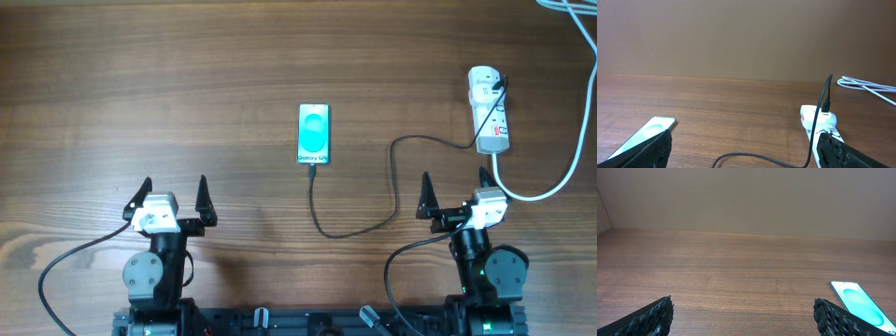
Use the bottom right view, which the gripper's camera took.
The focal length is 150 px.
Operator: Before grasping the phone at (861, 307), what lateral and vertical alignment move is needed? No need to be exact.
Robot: right by 24 centimetres; down by 17 centimetres
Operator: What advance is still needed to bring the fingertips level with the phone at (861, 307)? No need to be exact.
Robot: 16 centimetres
